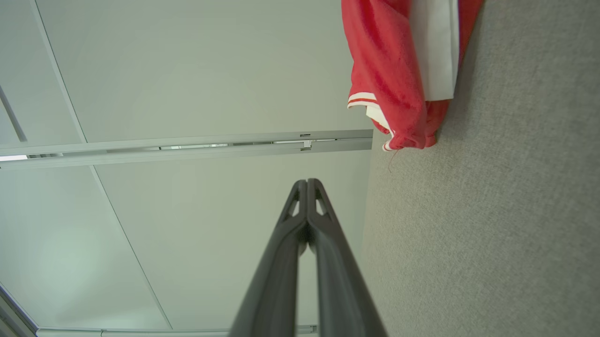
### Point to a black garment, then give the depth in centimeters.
I can't spot any black garment.

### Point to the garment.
(398,65)

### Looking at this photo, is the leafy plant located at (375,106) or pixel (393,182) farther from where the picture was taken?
I can't tell, because I don't see any leafy plant.

